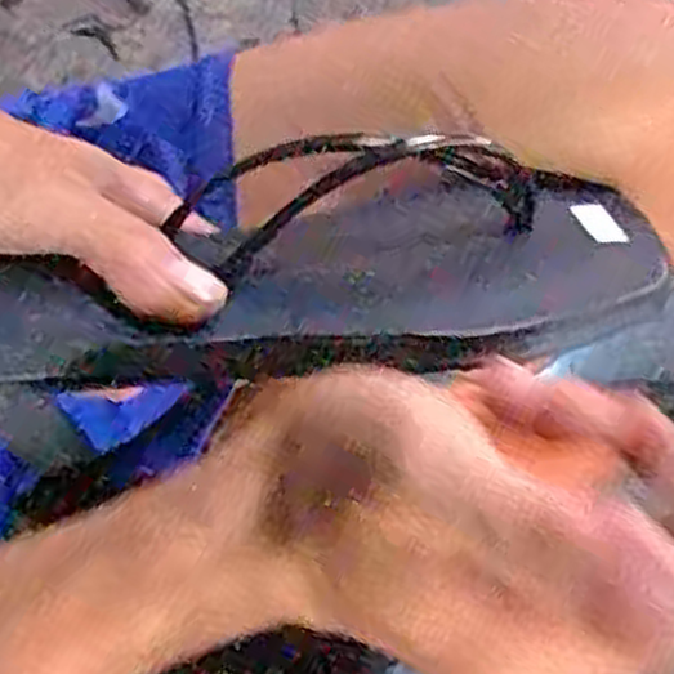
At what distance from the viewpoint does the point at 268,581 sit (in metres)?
0.237

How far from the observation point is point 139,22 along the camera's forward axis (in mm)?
678

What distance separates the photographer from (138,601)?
24.6 centimetres

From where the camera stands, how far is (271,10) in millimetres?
688

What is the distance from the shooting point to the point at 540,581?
7.56 inches

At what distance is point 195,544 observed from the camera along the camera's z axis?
0.241 metres
